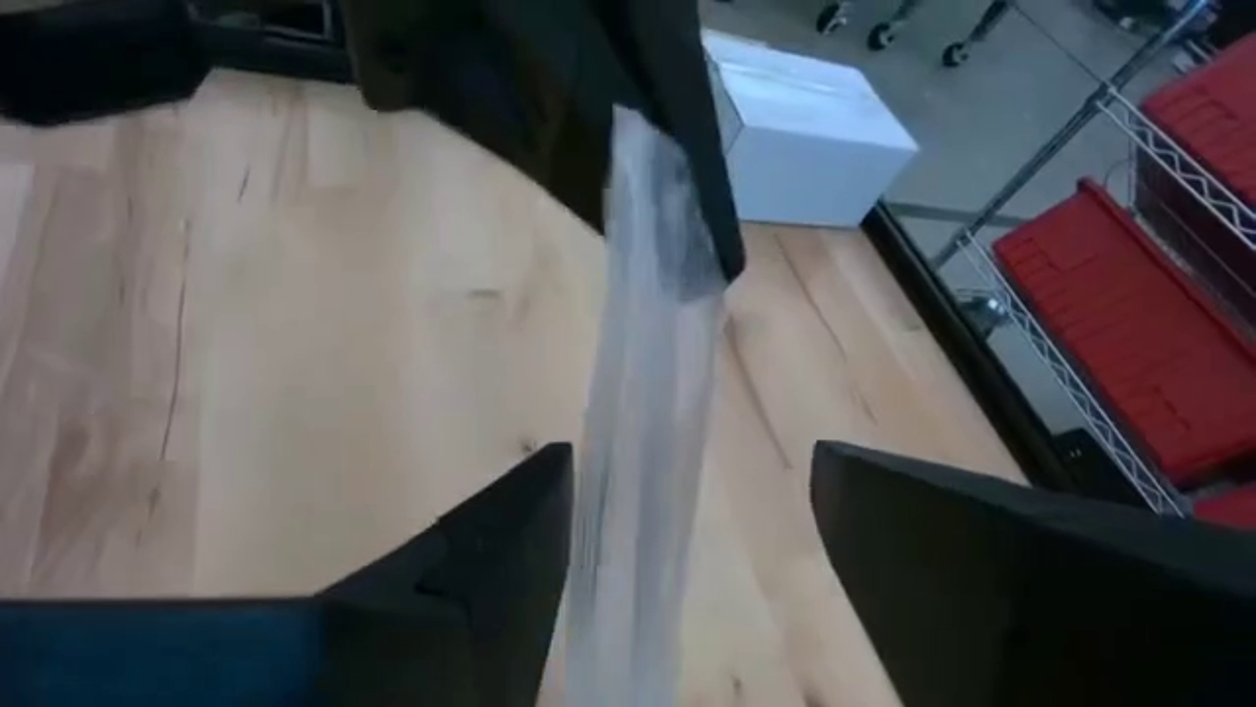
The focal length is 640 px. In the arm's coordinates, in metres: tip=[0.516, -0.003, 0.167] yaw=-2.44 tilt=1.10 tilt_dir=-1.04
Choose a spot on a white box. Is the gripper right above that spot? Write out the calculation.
White box: at (817, 144)
Where the gripper would land: (518, 696)
Offset right in the image ≈ 0.149 m
Offset up in the image ≈ 0.327 m
Image right, in the arm's axes = (cos(yaw), sin(yaw)) = (cos(-2.44), sin(-2.44)) = (-0.764, -0.645)
Image up, in the arm's axes = (-sin(yaw), cos(yaw)) = (0.645, -0.764)
Move = offset right × image right + offset up × image up = 0.149 × (-0.764, -0.645) + 0.327 × (0.645, -0.764) = (0.097, -0.346) m
Goal = tip + move = (0.516, -0.003) + (0.097, -0.346) = (0.613, -0.349) m
Length of the move = √(0.097² + (-0.346)²) = 0.359 m
Lined up (within 0.02 m)? 0.359 ≥ 0.02, so no
